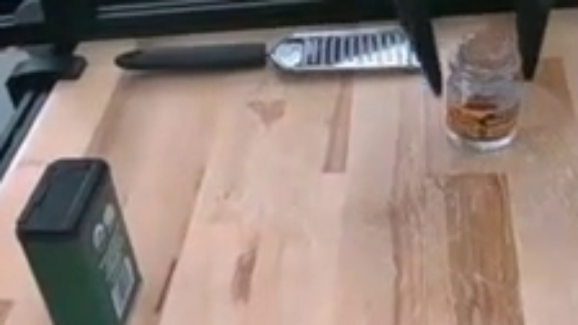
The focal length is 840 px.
**Question:** If the jar is handed over to where the metal grater sits, which way does it travel in the image, left or right?
**Answer:** Left.

**Question:** If the jar is tapped gently on its right side as the camera sees it, so it shifts a bit, are the metal grater and the jar closer together or further apart afterwards?
**Answer:** Closer together.

